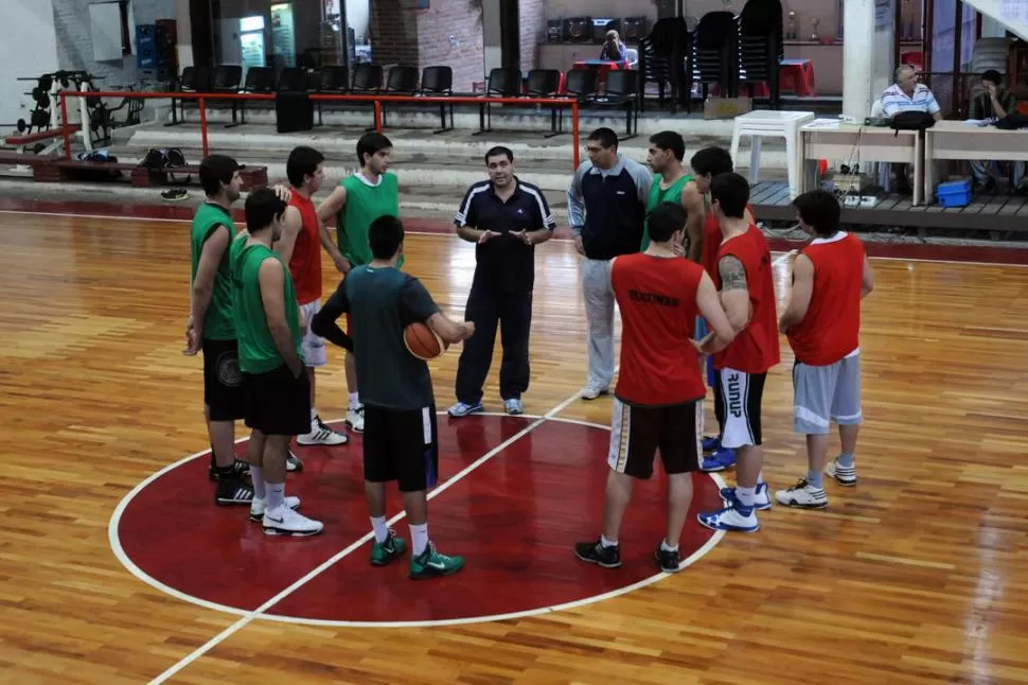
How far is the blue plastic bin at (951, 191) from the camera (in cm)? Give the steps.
Endpoints: (935, 193), (972, 193)
Actual span ~ 35.6 cm
Span in the image = 972 - 935 = 37 px
Focal length ~ 1390 px
Depth = focal length * actual span / span in the image = 1390 * 35.6 / 37 = 1337.4 cm
